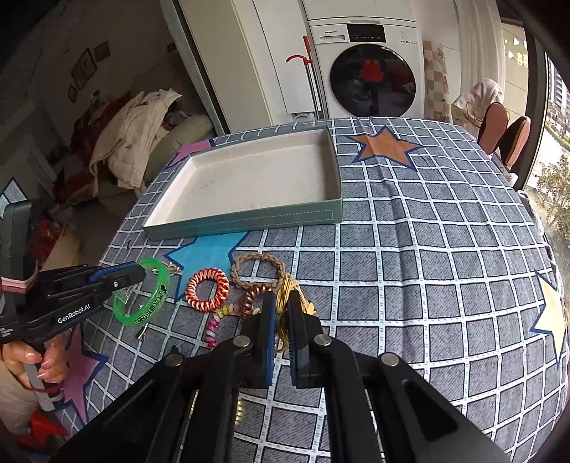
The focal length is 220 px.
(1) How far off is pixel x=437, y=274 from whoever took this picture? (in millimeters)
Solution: 174
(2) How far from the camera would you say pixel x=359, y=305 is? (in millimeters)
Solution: 181
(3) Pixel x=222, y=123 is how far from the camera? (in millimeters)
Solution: 1085
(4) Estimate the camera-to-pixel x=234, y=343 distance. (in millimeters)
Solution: 72
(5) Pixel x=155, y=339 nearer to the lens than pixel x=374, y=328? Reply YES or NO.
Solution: NO
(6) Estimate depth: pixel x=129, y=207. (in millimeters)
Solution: 1186
